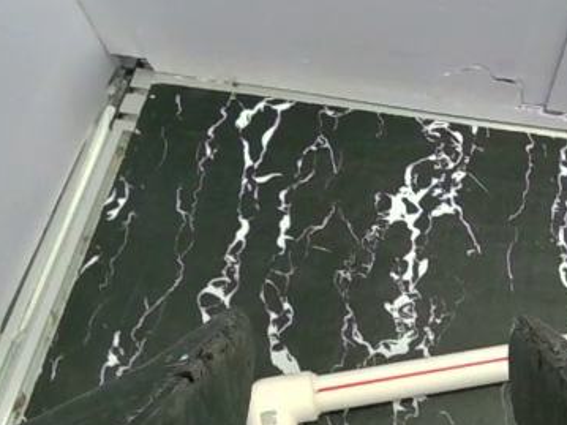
how far away is the point at column 356, row 187 from the camera in this shot
[cm] Answer: From the lens, the point at column 356, row 187 is about 56.3 centimeters away.
how far the point at column 71, row 334 from the point at column 356, row 187
[cm] Answer: The segment joining the point at column 71, row 334 and the point at column 356, row 187 has a length of 24.6 centimeters.
I want to know how far the point at column 291, row 340 is from the camera. [cm] Answer: The range from the camera to the point at column 291, row 340 is 50.7 centimeters.
What's the depth to the point at column 364, row 248? [cm] Answer: The point at column 364, row 248 sits 53.5 centimeters from the camera.
Estimate the camera's range to the point at column 299, row 26. [cm] Answer: The depth of the point at column 299, row 26 is 56.8 centimeters.
